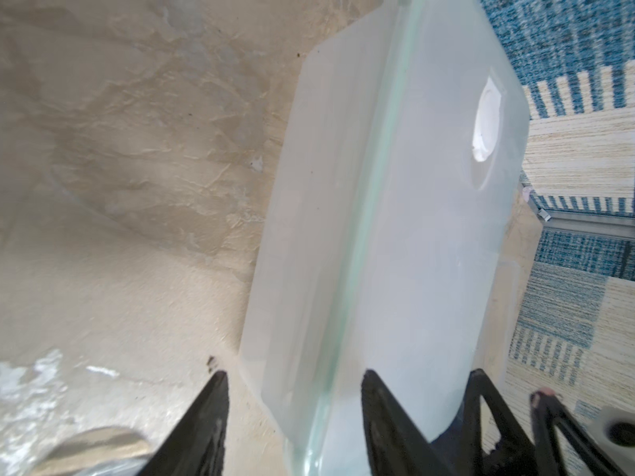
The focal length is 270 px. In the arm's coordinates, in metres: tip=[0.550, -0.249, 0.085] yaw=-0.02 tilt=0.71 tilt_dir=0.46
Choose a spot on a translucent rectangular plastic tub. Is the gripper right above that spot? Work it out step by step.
Translucent rectangular plastic tub: pixel (399, 171)
Going straight down, the gripper lands at: (226, 315)
Error right in the image: about 0.040 m
Error up in the image: about 0.070 m
Image right, in the arm's axes = (cos(yaw), sin(yaw)) = (cos(-0.02), sin(-0.02)) = (1.000, -0.020)
Image up, in the arm's axes = (-sin(yaw), cos(yaw)) = (0.020, 1.000)
Move = error right * image right + error up * image up = 0.040 * (1.000, -0.020) + 0.070 * (0.020, 1.000) = (0.041, 0.069) m
Goal = tip + move = (0.550, -0.249) + (0.041, 0.069) = (0.591, -0.180) m
Length of the move = sqrt(0.041^2 + 0.069^2) = 0.080 m
Lined up (within 0.02 m)? 0.080 >= 0.02, so no
